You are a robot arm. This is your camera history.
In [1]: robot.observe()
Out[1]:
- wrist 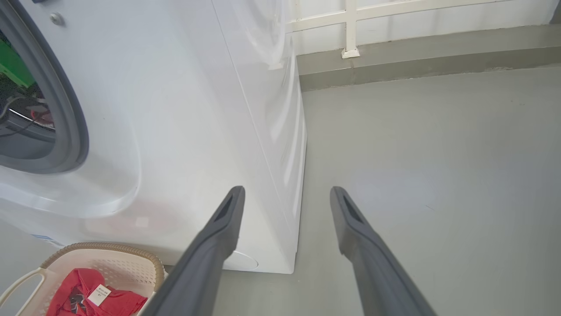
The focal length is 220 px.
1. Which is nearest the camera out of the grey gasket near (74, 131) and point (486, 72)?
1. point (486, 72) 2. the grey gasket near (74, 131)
2.
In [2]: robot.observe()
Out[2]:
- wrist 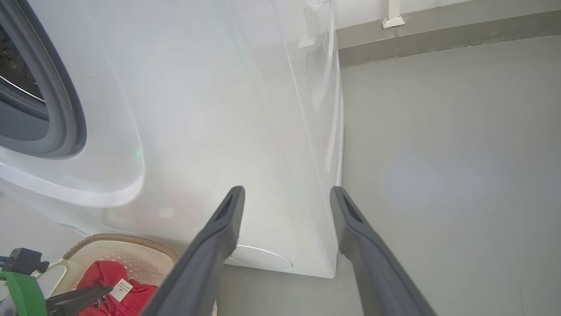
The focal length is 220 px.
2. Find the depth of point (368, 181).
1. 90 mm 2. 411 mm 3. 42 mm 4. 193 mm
2.
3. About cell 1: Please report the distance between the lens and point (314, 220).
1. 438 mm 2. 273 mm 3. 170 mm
1.
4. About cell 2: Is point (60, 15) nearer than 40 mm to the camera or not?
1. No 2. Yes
1.
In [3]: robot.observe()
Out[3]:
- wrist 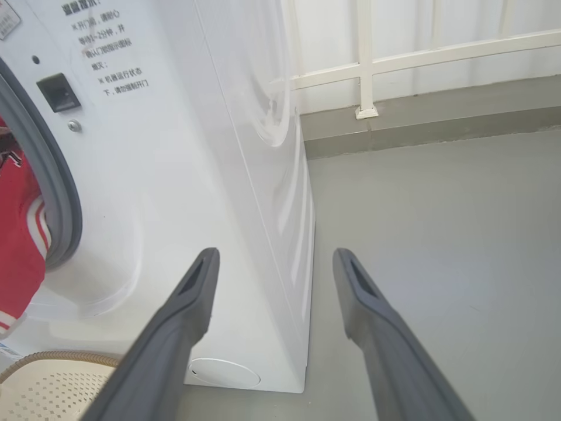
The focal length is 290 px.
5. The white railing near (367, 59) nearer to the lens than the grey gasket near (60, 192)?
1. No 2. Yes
1.
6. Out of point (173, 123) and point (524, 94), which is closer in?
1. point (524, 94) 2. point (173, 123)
2.
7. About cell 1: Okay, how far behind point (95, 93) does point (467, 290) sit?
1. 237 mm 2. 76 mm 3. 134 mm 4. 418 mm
3.
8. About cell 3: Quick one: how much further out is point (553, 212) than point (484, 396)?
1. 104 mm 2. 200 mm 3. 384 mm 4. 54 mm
2.
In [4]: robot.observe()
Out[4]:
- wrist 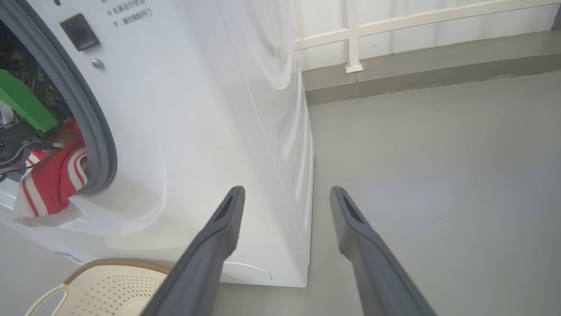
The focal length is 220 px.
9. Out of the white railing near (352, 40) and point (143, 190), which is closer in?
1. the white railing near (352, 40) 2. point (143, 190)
2.
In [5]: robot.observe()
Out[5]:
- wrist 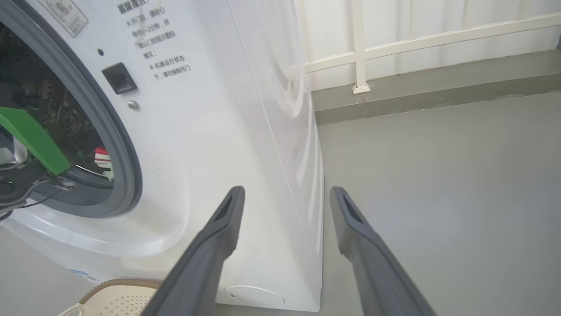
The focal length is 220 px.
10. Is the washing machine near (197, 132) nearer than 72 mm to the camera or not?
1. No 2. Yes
1.
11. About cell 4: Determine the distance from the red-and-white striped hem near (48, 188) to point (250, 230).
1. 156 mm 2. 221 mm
2.
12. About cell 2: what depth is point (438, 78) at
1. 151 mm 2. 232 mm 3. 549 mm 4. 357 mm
3.
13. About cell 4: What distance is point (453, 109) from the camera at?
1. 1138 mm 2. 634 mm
2.
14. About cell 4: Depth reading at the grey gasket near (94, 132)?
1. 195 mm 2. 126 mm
1.
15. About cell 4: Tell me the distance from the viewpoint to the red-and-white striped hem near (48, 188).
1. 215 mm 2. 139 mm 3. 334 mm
1.
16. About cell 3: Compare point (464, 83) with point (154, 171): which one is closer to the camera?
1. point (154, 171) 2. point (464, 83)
1.
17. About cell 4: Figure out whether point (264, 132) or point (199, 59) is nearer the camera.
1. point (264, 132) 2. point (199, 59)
2.
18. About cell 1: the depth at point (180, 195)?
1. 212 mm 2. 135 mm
1.
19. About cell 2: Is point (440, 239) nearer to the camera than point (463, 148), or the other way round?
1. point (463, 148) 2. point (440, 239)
2.
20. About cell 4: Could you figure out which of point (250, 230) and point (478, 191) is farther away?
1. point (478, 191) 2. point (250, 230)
1.
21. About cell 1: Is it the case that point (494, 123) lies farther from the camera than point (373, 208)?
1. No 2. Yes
2.
